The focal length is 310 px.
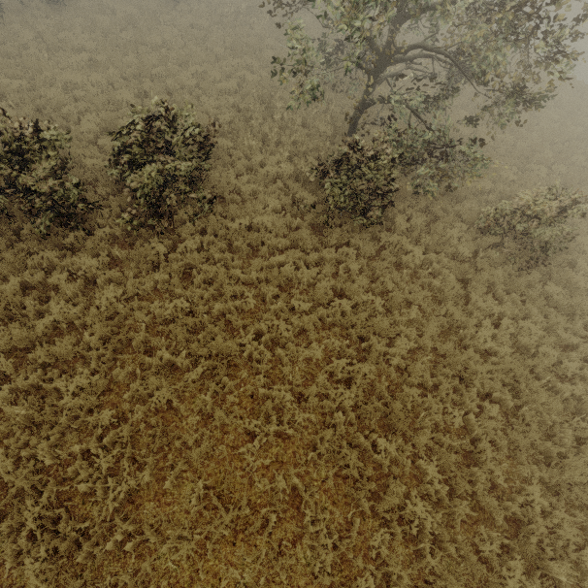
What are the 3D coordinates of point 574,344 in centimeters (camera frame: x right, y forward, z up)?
(806, 898, -146)

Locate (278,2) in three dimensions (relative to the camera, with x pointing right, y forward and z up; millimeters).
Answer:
(-434, 8767, 8262)

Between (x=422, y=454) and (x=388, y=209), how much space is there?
7399mm

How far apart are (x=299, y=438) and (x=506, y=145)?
16.5 metres

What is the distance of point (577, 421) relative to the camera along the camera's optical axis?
302 inches

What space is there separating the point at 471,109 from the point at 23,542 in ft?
75.0

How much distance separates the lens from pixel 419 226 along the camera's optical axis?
414 inches

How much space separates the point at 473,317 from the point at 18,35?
21.5 metres

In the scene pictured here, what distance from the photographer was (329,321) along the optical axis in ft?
26.4

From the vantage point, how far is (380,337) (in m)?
7.68

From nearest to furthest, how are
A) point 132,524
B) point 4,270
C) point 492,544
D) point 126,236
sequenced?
point 132,524
point 492,544
point 4,270
point 126,236

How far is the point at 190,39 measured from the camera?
16.2 metres

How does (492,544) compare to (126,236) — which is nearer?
(492,544)

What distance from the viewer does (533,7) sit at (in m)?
6.50

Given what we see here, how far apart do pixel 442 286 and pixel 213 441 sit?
23.9 feet

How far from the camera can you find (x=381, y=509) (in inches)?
223

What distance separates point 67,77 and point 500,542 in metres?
18.9

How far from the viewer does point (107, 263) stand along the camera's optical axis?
7.74 m

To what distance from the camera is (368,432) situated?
6.55 metres

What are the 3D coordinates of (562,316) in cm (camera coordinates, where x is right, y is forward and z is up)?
(818, 954, -69)

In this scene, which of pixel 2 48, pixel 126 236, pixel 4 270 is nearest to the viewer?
pixel 4 270

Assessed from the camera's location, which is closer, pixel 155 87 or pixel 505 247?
pixel 505 247

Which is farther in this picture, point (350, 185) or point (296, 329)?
point (350, 185)
